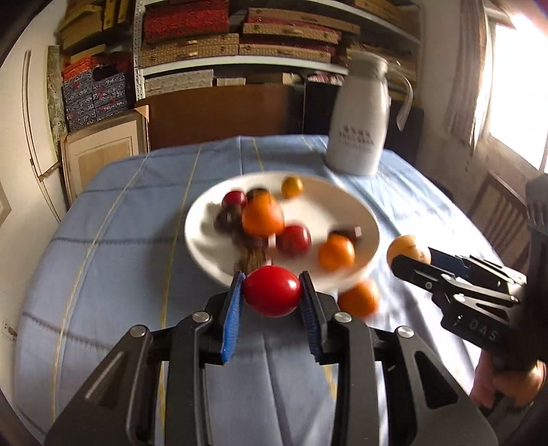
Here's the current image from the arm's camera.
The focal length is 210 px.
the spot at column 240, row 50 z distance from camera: 808 mm
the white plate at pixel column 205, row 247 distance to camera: 246 mm
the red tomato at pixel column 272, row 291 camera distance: 101 mm
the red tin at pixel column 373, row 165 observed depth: no red tin in view
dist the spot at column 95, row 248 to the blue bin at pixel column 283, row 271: blue bin not found
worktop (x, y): column 102, row 274
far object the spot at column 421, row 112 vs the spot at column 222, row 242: the spot at column 421, row 112
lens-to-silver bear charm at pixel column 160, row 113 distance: can't see any silver bear charm
